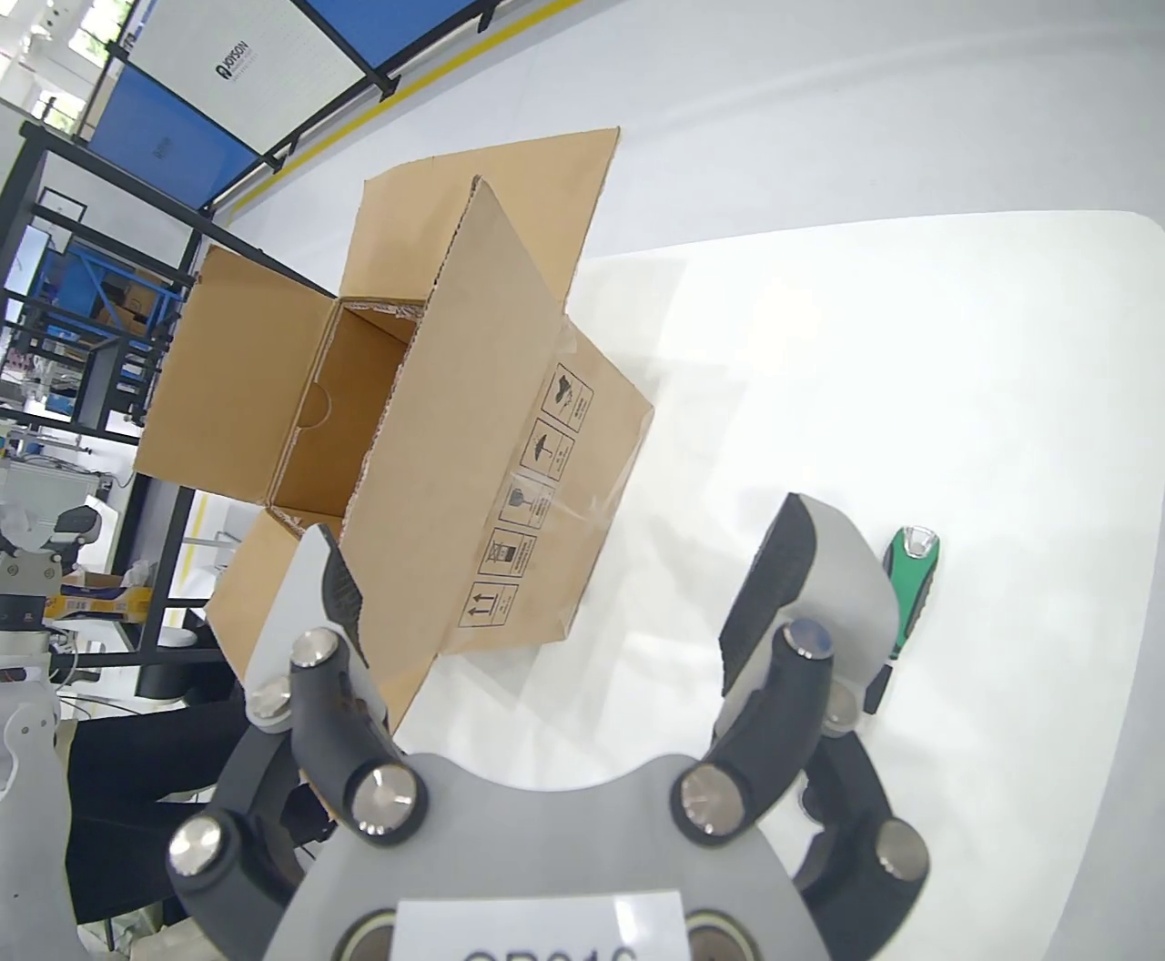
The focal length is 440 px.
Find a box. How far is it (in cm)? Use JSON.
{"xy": [439, 415], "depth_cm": 21.8}
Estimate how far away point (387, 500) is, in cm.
20.8
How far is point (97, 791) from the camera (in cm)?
65.8
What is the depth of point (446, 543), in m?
0.255
